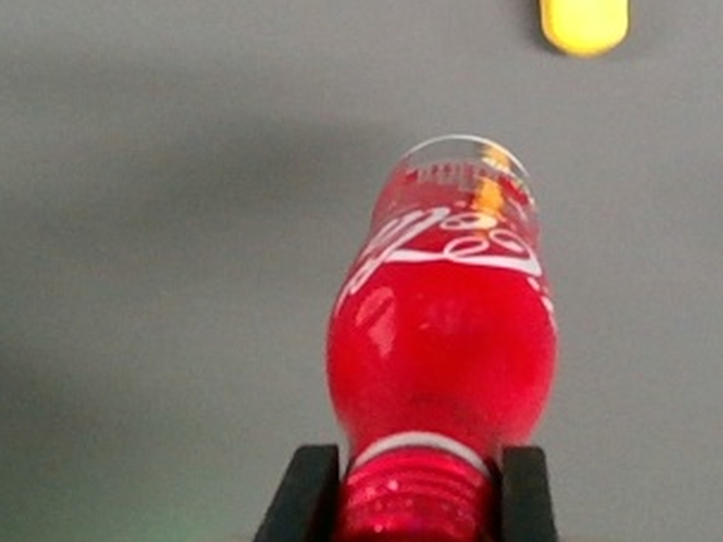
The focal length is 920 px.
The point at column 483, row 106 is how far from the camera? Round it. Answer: Depth: 20 in.
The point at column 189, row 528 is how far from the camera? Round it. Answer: Depth: 26 in.
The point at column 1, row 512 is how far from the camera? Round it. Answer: Depth: 26 in.
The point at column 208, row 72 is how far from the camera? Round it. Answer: Depth: 20 in.
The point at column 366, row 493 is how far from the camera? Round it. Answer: Depth: 5 in.
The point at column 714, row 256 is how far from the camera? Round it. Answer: Depth: 21 in.
